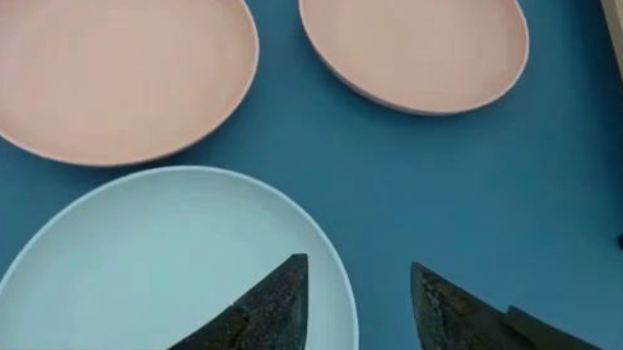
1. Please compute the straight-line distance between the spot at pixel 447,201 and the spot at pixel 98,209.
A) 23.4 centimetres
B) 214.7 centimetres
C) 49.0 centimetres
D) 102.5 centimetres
A
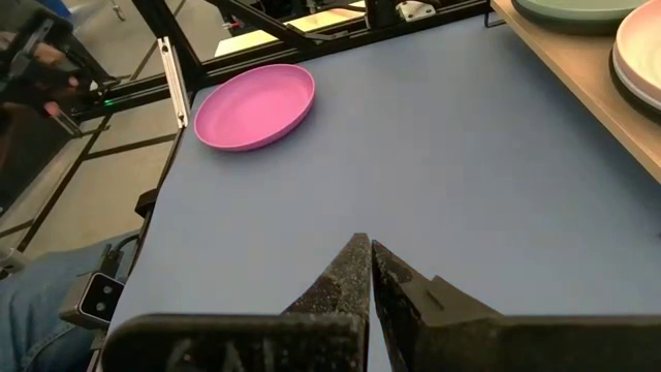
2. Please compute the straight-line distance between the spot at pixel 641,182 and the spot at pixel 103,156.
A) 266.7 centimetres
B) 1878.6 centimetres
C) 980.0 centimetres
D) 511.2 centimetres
A
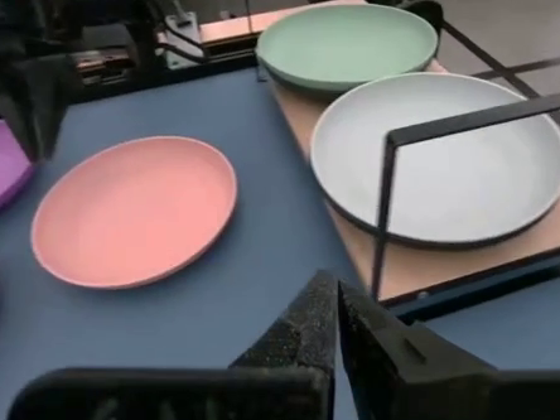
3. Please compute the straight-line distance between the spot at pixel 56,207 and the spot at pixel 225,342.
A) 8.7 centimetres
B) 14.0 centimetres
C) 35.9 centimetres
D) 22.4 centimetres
D
